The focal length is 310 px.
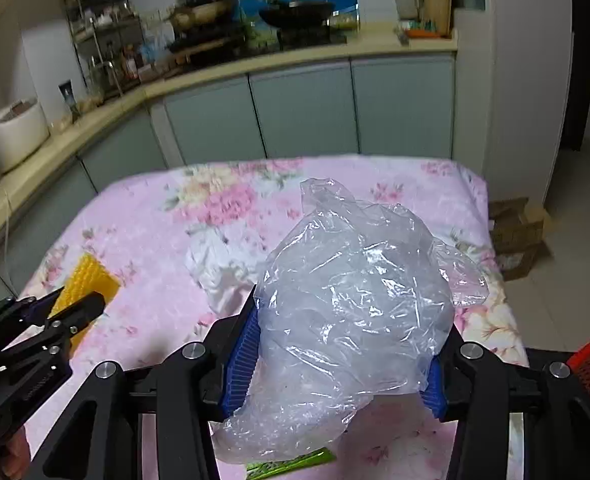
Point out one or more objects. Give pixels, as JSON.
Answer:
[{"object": "clear plastic bag", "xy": [351, 314]}]

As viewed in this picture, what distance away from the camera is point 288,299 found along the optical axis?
0.102 m

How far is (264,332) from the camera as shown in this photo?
0.103m

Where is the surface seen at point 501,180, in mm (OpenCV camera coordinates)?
(690, -190, 863)

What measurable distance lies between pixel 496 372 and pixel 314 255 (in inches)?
2.73

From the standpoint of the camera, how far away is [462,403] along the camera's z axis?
0.197 ft

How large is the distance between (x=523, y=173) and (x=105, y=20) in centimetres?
183.6

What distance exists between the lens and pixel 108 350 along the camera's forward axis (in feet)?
0.883

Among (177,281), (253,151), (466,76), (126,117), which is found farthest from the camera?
(253,151)

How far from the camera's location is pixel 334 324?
0.090 metres

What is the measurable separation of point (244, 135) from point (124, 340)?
3.241ft

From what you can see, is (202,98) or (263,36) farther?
(263,36)

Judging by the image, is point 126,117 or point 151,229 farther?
point 126,117

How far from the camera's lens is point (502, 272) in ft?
3.030

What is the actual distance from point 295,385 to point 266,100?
109.0 cm

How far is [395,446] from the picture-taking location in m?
0.164

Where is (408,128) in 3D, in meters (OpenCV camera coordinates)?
(0.420, -0.416, 1.053)

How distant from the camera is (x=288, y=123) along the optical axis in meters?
1.085
